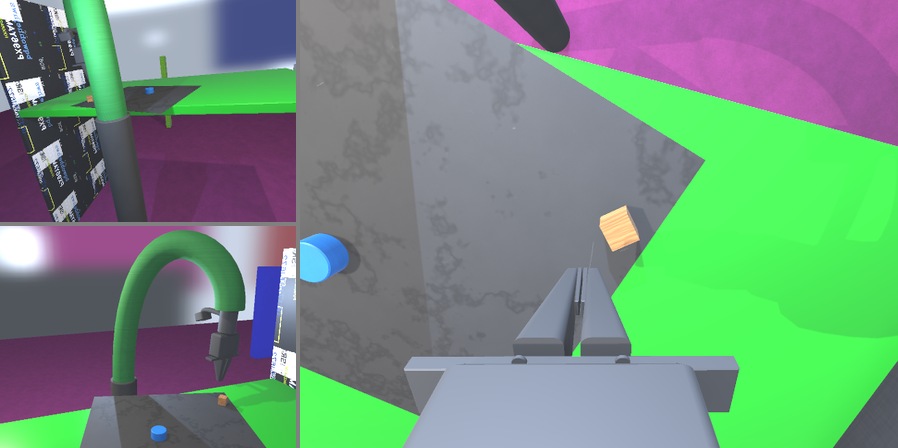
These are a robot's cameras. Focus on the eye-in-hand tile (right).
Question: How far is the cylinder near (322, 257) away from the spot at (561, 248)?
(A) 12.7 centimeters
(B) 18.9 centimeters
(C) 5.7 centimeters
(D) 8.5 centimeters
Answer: B

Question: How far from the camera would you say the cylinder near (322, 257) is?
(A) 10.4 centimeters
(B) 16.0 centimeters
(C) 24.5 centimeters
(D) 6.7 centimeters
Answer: C

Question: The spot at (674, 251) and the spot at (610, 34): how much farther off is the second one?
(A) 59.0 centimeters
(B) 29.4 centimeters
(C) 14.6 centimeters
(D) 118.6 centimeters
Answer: A

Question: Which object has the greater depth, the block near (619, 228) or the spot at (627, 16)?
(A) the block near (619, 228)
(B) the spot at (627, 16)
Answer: B

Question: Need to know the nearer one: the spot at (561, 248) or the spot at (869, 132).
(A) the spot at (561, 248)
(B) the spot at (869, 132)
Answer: A

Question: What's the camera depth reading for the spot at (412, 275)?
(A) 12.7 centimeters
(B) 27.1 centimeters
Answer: B

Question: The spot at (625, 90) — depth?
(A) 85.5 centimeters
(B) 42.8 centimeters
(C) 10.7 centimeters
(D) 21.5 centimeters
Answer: D

